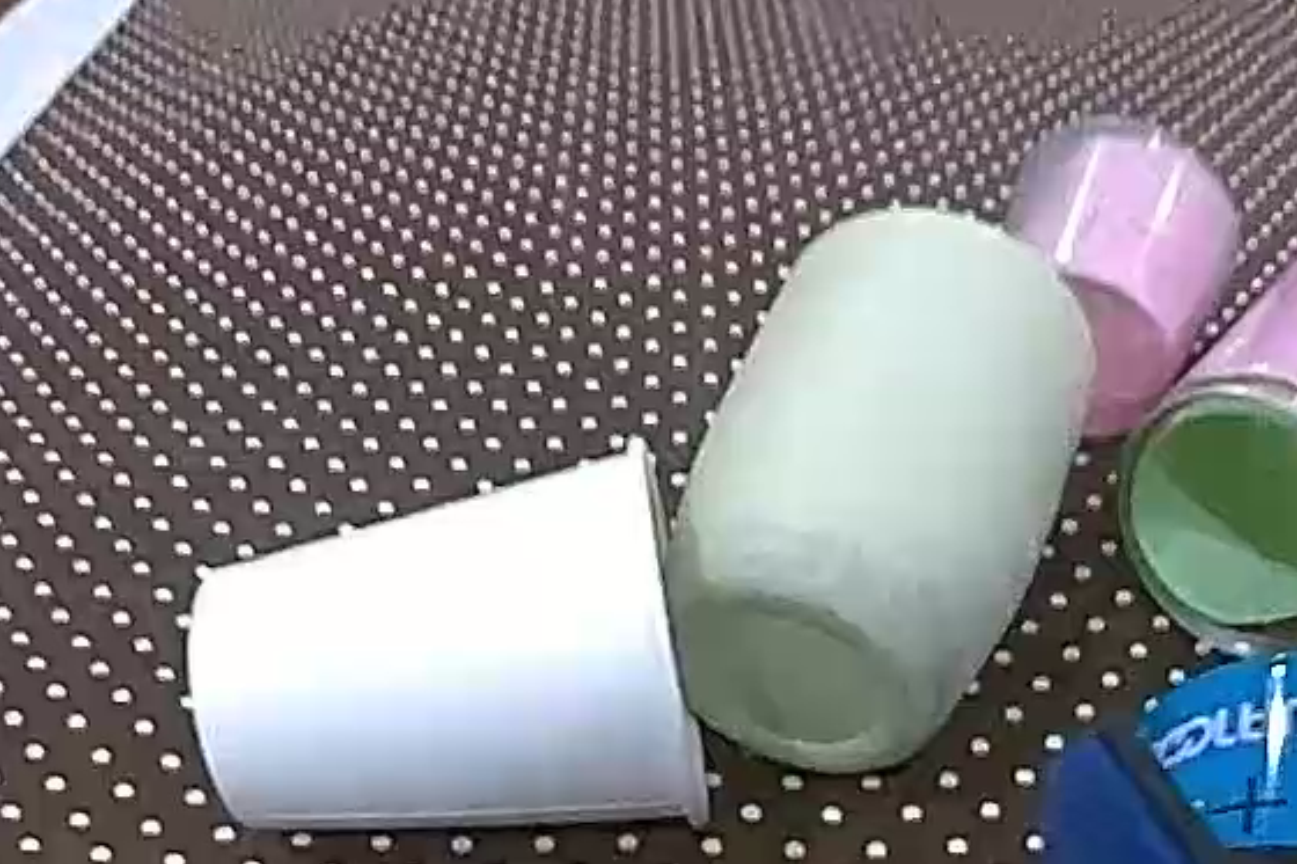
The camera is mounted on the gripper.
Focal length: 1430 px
The pink roll at (1131, 258) is the target; the vertical direction the pale green roll at (876, 501) needs to travel in the image is up.
Left/right direction to push the pale green roll at (876, 501) to the white paper cup: left.
Given the location of the pink roll at (1131, 258), the move that brings the white paper cup at (448, 652) there in camera terms is 6.5 inches right, 2.9 inches up and 3.5 inches forward.
